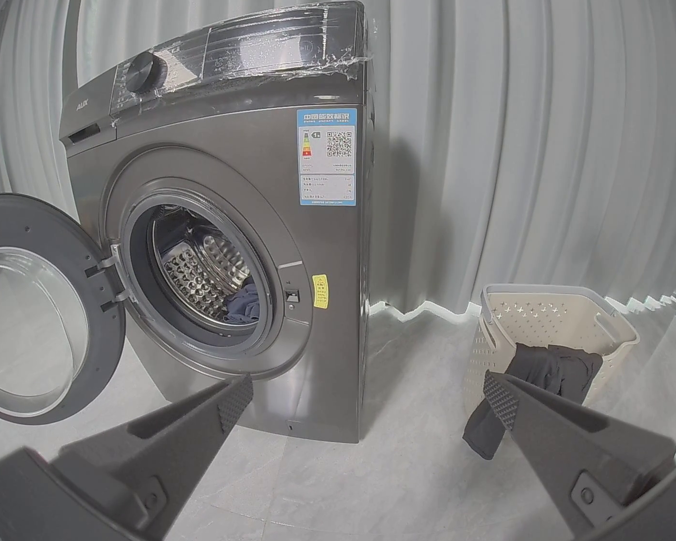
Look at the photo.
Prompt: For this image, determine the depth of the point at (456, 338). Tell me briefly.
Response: Around 88.8 cm.

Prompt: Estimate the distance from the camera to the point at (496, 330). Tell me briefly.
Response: 45.8 cm or so.

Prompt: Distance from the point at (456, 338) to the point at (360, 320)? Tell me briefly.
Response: They're about 69.6 cm apart.

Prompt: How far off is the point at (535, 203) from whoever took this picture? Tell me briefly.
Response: I'd say 78.4 cm.

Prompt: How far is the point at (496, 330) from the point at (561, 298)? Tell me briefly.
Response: 31.0 cm

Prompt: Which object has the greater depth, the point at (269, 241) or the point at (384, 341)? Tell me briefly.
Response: The point at (384, 341), by depth.

